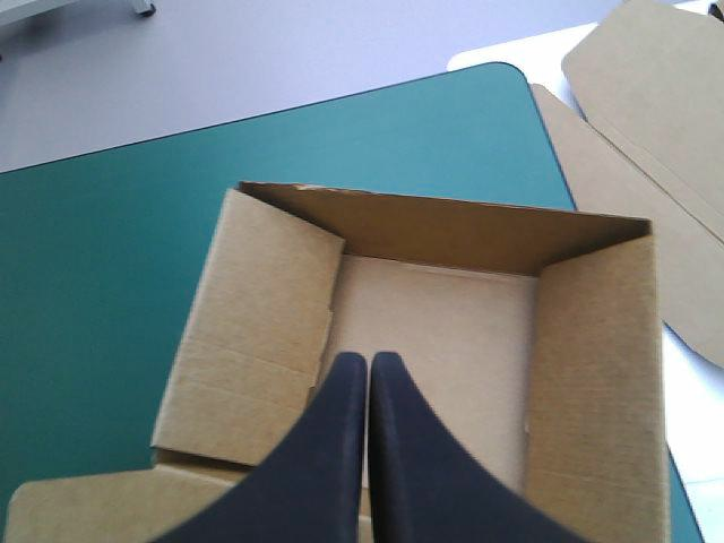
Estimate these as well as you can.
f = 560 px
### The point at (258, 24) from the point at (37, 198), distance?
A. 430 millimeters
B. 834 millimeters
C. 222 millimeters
B

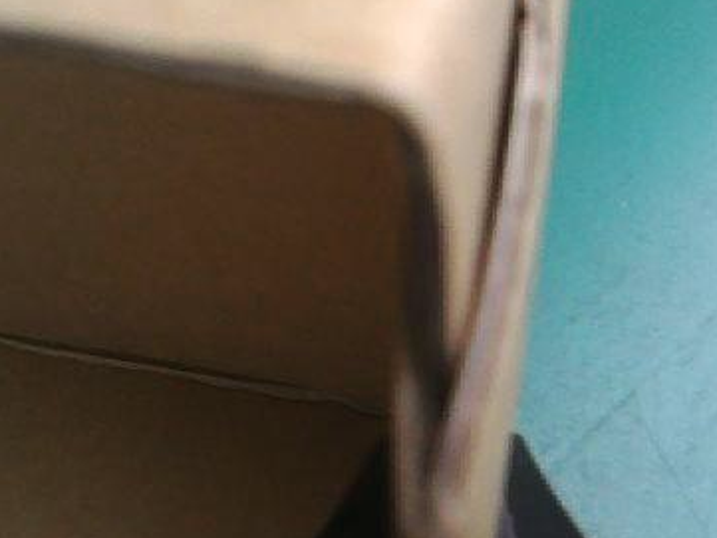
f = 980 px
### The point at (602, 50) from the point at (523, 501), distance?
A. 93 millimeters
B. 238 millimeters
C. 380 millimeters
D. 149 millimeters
B

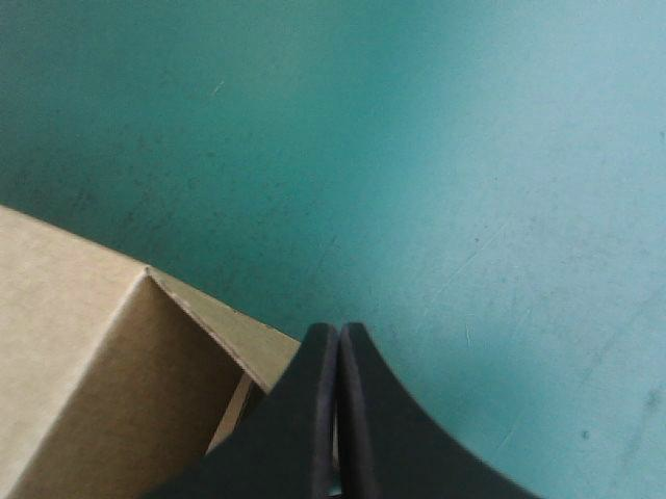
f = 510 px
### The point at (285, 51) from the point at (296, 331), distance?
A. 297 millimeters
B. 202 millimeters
B

